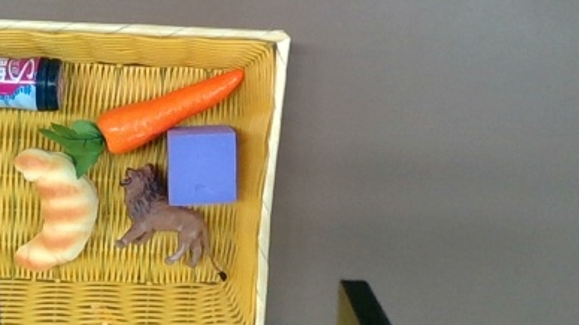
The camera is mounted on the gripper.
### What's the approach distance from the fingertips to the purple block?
33.5 centimeters.

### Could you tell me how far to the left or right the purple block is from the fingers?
0.4 centimeters right.

